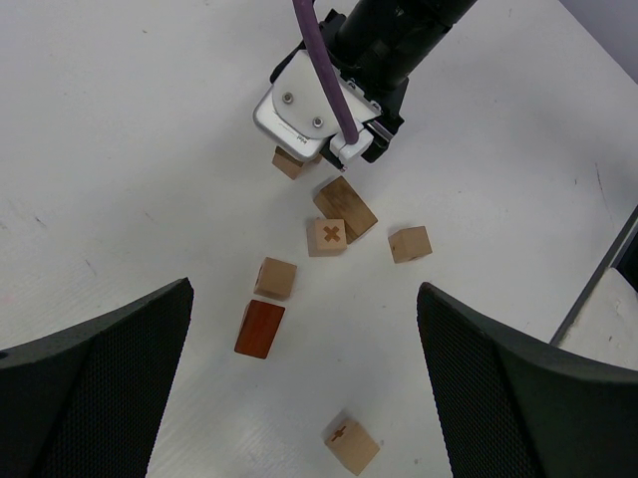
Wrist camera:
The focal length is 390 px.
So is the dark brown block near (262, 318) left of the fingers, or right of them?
Hmm, left.
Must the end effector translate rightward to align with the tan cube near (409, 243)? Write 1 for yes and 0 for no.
1
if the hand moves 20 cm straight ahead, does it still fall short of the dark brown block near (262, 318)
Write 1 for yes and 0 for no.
0
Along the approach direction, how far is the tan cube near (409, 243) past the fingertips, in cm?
That'd be 16.9 cm.
